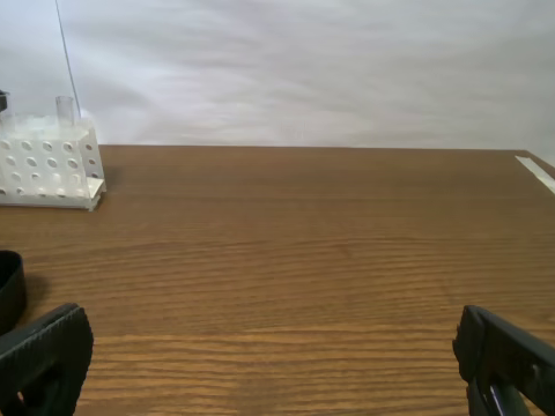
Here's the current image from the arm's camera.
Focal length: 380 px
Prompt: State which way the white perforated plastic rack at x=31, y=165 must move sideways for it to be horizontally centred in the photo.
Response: right

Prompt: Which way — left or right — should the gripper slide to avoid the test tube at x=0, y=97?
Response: right

